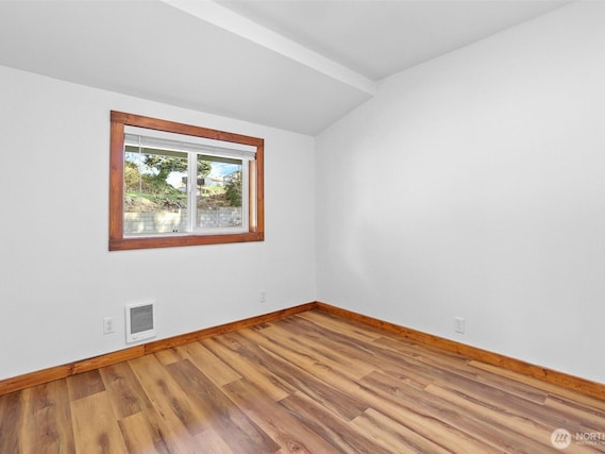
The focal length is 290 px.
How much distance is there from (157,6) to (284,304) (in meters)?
2.84

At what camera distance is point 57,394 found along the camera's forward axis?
1914 millimetres

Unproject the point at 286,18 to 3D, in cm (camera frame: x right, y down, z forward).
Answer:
(-11, -146, 207)

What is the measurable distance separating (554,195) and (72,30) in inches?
127

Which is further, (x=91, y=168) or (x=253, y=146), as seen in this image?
(x=253, y=146)

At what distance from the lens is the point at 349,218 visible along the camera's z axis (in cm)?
330

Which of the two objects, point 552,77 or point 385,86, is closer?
point 552,77

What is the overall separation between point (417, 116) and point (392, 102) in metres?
0.33

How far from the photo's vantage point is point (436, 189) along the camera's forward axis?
254cm

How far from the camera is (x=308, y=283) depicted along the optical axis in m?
3.69

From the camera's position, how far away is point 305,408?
5.73 feet

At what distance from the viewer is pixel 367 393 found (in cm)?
188

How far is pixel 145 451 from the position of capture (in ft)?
4.72

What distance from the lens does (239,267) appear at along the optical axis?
307 centimetres

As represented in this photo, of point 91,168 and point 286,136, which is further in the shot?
point 286,136

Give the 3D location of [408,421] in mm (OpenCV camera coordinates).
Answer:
(587, 1071, 1611)

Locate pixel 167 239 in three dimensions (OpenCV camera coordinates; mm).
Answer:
(-1175, 111, 2595)

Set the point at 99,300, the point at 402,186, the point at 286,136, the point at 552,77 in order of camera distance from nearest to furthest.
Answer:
the point at 552,77, the point at 99,300, the point at 402,186, the point at 286,136

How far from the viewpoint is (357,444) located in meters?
1.45

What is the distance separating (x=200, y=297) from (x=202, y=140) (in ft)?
4.84

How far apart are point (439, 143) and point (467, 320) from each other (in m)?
1.49

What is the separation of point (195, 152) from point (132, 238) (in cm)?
97

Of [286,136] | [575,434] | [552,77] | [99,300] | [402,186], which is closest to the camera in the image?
[575,434]
